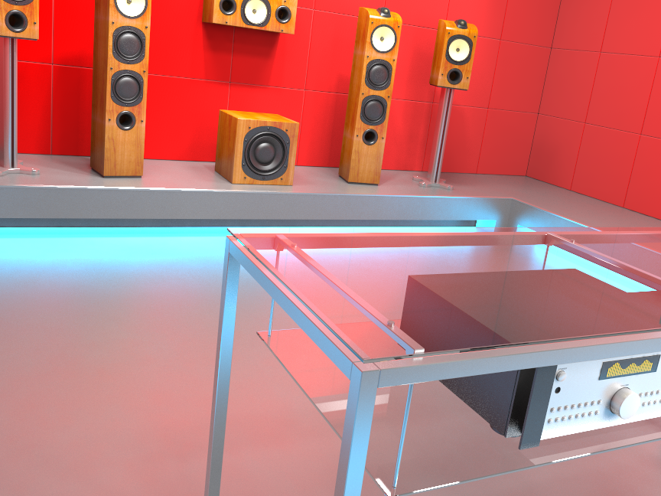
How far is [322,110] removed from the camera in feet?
14.7

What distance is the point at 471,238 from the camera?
1.41 meters

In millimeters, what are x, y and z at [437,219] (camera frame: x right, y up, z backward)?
(660, 177, -4174)

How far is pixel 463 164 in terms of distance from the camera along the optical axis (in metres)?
5.11

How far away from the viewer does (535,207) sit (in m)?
4.18

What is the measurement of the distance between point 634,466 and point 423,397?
3.63 feet

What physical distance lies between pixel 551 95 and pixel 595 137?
57cm

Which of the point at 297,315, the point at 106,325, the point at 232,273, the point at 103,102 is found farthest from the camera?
the point at 103,102

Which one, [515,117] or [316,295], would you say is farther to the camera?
[515,117]

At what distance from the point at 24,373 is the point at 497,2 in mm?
4073

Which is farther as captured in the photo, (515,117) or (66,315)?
(515,117)

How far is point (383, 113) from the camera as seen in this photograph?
4.07 metres

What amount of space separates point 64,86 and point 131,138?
0.64 m

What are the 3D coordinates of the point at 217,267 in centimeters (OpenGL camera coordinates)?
(-52, -9, -314)

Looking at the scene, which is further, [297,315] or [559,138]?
[559,138]

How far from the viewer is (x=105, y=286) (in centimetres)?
276

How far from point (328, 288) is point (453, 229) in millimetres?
540

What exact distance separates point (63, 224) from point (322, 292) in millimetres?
2799

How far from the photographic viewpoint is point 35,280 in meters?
2.73

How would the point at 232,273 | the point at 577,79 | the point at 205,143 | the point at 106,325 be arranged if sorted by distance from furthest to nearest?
the point at 577,79 → the point at 205,143 → the point at 106,325 → the point at 232,273

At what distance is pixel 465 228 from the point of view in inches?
58.7

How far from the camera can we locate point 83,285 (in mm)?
2744

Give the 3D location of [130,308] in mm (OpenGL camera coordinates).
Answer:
(-749, -228, -2575)
